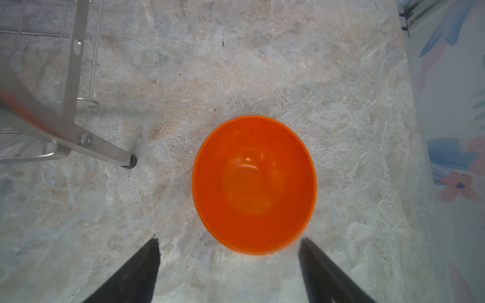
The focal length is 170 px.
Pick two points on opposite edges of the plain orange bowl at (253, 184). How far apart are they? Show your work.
Physical span: about 11.4 cm
Edge pixels: (192, 185), (316, 185)
Apparent span = 316 - 192 = 124 px
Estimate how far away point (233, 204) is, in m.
0.170
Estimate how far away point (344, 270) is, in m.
0.205
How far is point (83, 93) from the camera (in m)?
0.196
